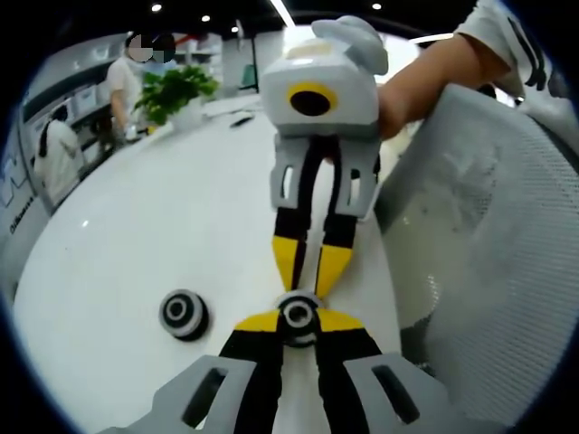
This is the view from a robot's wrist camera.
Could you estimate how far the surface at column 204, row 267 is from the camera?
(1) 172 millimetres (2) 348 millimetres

(1)

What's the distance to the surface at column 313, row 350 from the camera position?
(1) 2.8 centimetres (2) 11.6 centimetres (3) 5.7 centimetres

(2)

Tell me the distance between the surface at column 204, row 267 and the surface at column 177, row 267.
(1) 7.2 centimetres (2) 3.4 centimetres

(2)

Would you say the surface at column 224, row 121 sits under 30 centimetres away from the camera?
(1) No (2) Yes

(1)

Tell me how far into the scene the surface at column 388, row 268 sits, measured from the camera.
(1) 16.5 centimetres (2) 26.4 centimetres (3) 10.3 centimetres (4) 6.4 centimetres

(1)

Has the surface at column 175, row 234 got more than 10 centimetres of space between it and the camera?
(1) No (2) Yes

(2)

